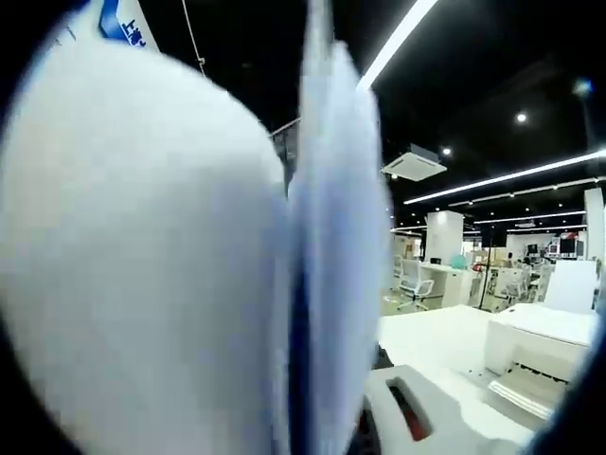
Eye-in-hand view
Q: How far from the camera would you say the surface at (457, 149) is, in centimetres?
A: The depth is 245.5 centimetres.
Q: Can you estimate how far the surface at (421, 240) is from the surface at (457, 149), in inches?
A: Around 127.2 inches.
